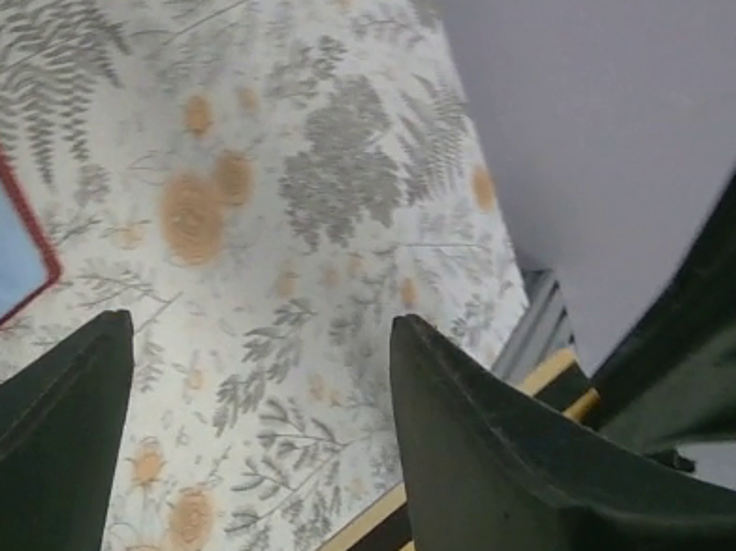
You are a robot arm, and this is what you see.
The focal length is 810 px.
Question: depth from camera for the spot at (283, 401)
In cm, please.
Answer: 43.8

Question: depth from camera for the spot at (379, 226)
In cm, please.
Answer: 54.8

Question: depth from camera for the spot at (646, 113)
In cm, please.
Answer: 70.4

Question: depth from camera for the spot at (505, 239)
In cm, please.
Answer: 73.5

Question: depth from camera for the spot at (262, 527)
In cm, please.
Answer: 41.2

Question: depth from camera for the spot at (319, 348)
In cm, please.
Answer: 47.1

